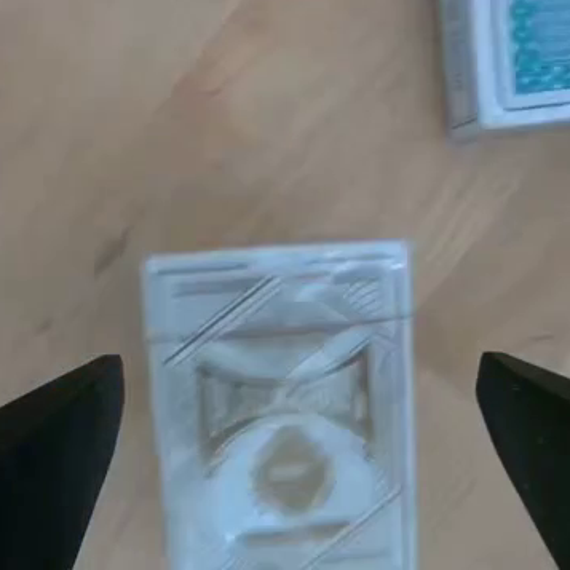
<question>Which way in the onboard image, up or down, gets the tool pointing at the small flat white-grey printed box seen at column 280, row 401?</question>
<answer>Shift down.</answer>
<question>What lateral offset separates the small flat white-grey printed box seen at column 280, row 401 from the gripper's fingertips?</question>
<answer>Approximately 0.1 inches left.</answer>
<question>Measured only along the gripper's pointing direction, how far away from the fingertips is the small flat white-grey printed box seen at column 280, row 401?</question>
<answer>It's 0.7 inches.</answer>
